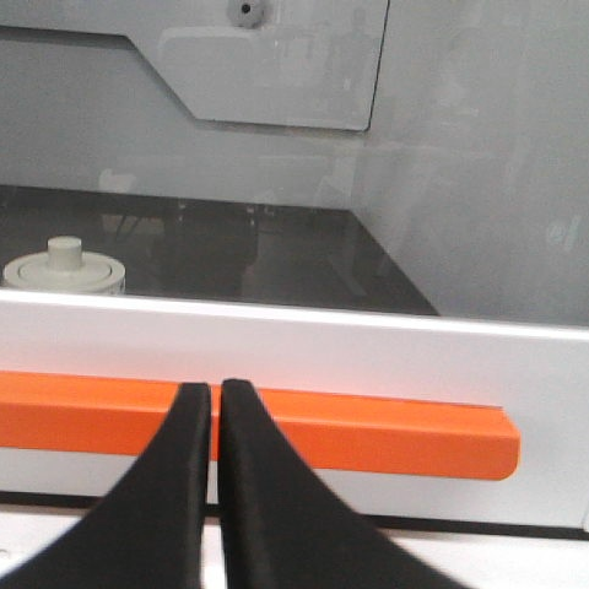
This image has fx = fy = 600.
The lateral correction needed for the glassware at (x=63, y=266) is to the left.
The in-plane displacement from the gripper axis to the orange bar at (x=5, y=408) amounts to 88 mm to the left and 70 mm down.
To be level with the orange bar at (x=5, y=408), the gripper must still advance 114 mm.
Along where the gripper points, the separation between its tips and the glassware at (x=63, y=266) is 271 mm.
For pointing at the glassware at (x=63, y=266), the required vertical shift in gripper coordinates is down.
